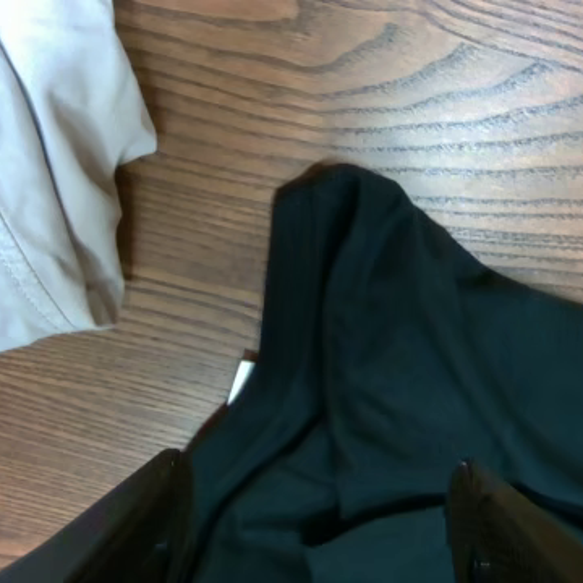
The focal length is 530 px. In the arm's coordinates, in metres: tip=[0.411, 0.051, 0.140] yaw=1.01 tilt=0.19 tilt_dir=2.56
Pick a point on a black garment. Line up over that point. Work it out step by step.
Black garment: at (431, 366)
Where the gripper would land: (321, 282)
Error right in the image ≈ 0.051 m
Error up in the image ≈ -0.039 m
Image right, in the arm's axes = (cos(yaw), sin(yaw)) = (cos(1.01), sin(1.01)) = (0.532, 0.847)
Image up, in the arm's axes = (-sin(yaw), cos(yaw)) = (-0.847, 0.532)
Move = error right × image right + error up × image up = 0.051 × (0.532, 0.847) + (-0.039) × (-0.847, 0.532) = (0.060, 0.022) m
New position = tip + move = (0.411, 0.051) + (0.060, 0.022) = (0.471, 0.073) m
Distance to move = √(0.060² + 0.022²) = 0.064 m
Already lined up (within 0.02 m)? 0.064 ≥ 0.02, so no
